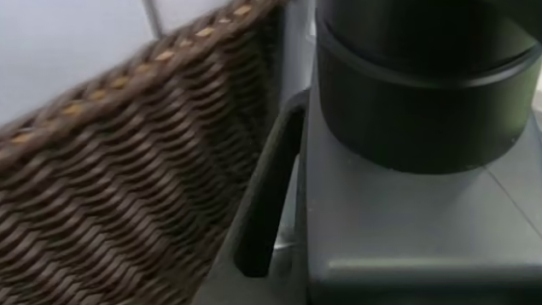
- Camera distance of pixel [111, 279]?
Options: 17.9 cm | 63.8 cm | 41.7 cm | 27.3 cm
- 27.3 cm
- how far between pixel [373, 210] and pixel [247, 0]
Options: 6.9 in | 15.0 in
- 6.9 in
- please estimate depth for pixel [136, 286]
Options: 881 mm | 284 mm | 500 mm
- 284 mm
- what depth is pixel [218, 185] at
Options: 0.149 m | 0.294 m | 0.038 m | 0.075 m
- 0.294 m
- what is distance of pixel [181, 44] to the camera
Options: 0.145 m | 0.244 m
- 0.244 m
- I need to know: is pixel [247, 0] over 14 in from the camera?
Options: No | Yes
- No
